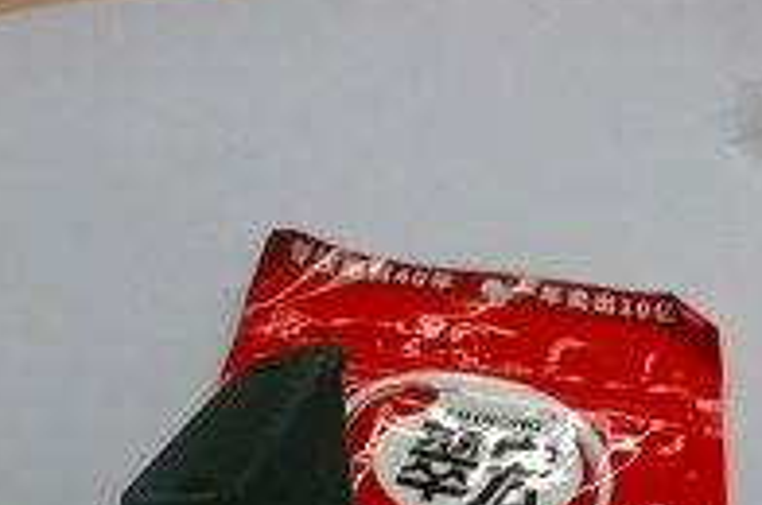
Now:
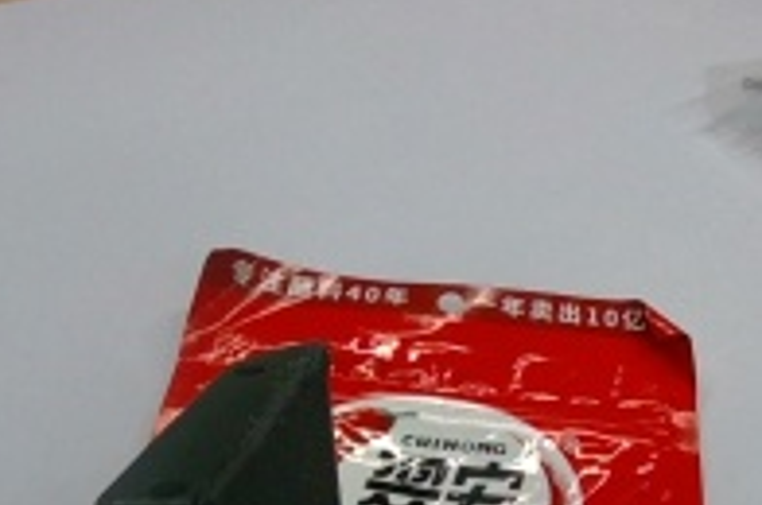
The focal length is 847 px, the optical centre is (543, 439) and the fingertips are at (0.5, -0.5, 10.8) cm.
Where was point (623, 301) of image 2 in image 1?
[656, 293]
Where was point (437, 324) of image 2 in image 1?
[480, 308]
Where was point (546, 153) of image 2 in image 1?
[583, 155]
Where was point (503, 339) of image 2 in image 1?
[541, 325]
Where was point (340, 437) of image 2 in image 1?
[386, 409]
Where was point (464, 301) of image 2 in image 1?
[506, 288]
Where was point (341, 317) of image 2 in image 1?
[389, 298]
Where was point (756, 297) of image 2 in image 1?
out of view
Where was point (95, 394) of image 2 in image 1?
[160, 359]
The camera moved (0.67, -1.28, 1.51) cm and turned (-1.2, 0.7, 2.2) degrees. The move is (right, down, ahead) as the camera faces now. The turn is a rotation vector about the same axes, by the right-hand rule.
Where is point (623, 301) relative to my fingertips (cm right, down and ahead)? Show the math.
Same point in image 1: (656, 293)
Lens distortion: small
Without the rotation = (656, 293) rotated by (1.2, -0.7, -2.2) degrees = (640, 271)
Disparity in y = 271 − 301 = -30 px
Pixels from centre = 271 − 439 = -168 px
Depth = (focal length × move down − pixels from centre × move ahead) / disparity = (847 × (-1.28) − (-168) × 1.51) / (-30) = (-1084.16 − (-253.68)) / (-30) = -830.48 / (-30) = 27.7 cm
Right of the camera = (x − centre x) × depth / focal length = (623 − 543) × 27.7 / 847 = 2.6 cm
Down from the camera = (y − centre y) × depth / focal length = (301 − 439) × 27.7 / 847 = -4.5 cm
From the fingertips = (right, down, depth) − fingertips = (2.6, -4.5, 27.7) − (0.5, -0.5, 10.8) = (2.1, -4.0, 16.9) cm
If I closed now, would that point be between the fingertips? no
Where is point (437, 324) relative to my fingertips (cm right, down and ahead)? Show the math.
Same point in image 1: (480, 308)
Lens distortion: small
Without the rotation = (480, 308) rotated by (1.2, -0.7, -2.2) degrees = (464, 292)
Disparity in y = 292 − 324 = -32 px
Pixels from centre = 292 − 439 = -147 px
Depth = (focal length × move down − pixels from centre × move ahead) / disparity = (847 × (-1.28) − (-147) × 1.51) / (-32) = (-1084.16 − (-221.97)) / (-32) = -862.19 / (-32) = 26.9 cm
Right of the camera = (x − centre x) × depth / focal length = (437 − 543) × 26.9 / 847 = -3.4 cm
Down from the camera = (y − centre y) × depth / focal length = (324 − 439) × 26.9 / 847 = -3.7 cm
From the fingertips = (right, down, depth) − fingertips = (-3.4, -3.7, 26.9) − (0.5, -0.5, 10.8) = (-3.9, -3.2, 16.1) cm
If I closed now, would that point be between the fingertips? no
